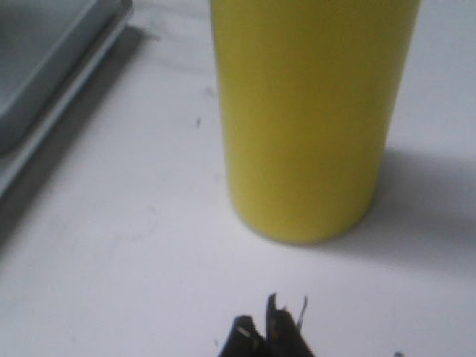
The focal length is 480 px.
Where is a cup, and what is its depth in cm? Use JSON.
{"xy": [311, 68], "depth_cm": 13.9}
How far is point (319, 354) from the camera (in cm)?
16.0
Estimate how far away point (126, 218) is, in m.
0.199
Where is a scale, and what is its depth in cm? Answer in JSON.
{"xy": [22, 55], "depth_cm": 21.3}
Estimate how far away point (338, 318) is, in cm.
16.8
